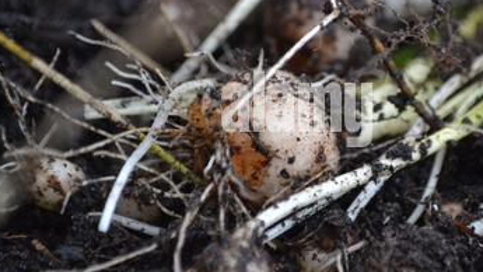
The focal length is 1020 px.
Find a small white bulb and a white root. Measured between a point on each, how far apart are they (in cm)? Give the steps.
Small white bulb: pixel (53, 181), depth ~ 22.1 cm
White root: pixel (147, 145), depth ~ 21.3 cm
Difference across the image ~ 2.3 cm
Depth difference = 22.1 - 21.3 = 0.8 cm
Distance = sqrt(difference across the image**2 + depth difference**2) = sqrt(2.3**2 + 0.8**2) = 2.4 cm
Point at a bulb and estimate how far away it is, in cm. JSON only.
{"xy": [269, 135], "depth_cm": 21.3}
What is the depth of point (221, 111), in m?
0.215
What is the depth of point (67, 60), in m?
0.259
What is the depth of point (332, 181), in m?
0.217
